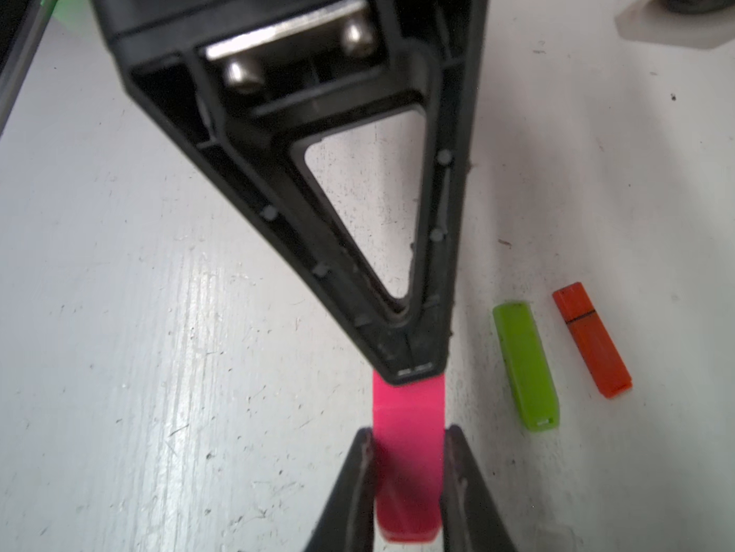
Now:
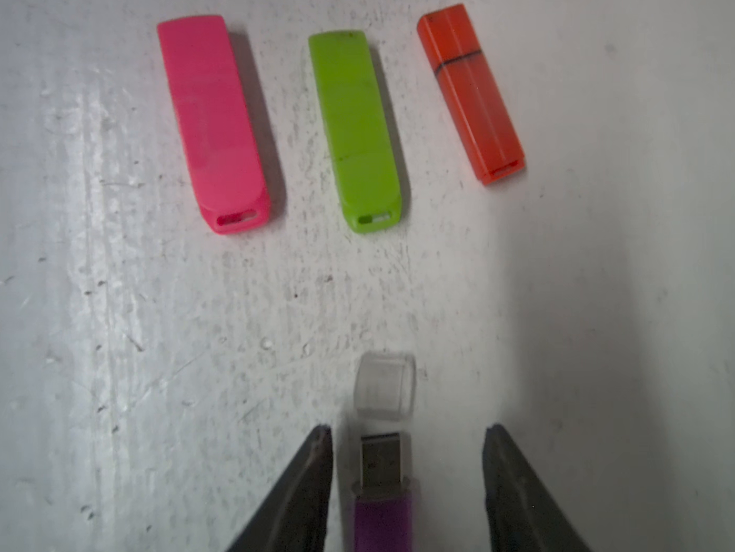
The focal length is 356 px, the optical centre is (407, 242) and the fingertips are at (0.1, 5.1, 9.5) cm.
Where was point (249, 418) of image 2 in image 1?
out of view
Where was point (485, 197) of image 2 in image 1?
[607, 405]
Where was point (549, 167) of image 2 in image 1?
[647, 383]
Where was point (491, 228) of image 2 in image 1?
[613, 428]
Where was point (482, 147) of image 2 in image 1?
[602, 373]
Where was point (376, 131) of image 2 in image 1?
[540, 366]
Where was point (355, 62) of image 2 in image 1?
[524, 321]
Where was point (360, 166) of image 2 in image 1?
[532, 388]
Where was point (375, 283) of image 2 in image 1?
[541, 466]
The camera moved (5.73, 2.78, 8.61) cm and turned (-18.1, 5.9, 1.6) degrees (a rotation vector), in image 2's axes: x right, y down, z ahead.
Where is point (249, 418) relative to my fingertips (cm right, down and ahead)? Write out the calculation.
Match in image 1: out of view, so can't triangulate
Estimated depth ≈ 10.2 cm
Right of the camera ≈ -4.6 cm
Down from the camera ≈ 4.7 cm
From the fingertips = (right, down, depth) − fingertips = (-4.6, 4.7, 10.2) − (0.1, 5.1, 9.5) = (-4.7, -0.4, 0.7) cm
If I closed now, would that point be between the fingertips? maybe
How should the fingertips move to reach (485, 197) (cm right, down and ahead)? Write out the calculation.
Match in image 1: (607, 405)
Lens distortion: small, but non-square pixels can throw off triangulation
Estimated depth ≈ 12.3 cm
Right of the camera ≈ 2.7 cm
Down from the camera ≈ -1.4 cm
From the fingertips = (right, down, depth) − fingertips = (2.7, -1.4, 12.3) − (0.1, 5.1, 9.5) = (2.6, -6.5, 2.8) cm
If I closed now, would that point be between the fingertips? no
